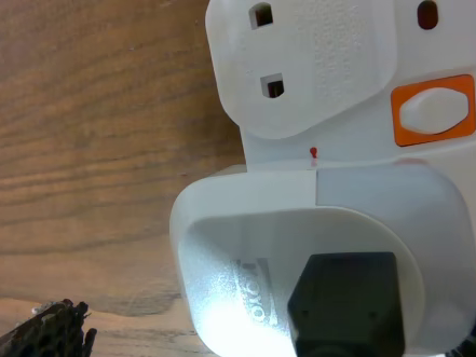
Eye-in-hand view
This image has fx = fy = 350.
If the end effector should aim straight at the white adapter seen at [350, 74], what in-plane move is needed, in cm? Answer in JSON. Count left and down as positive.
Answer: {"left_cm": -2.7, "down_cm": -6.2}
How far must the jaws travel forward to reach the level of the white adapter seen at [350, 74], in cm? Answer in JSON.
Answer: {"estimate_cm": 2.1}
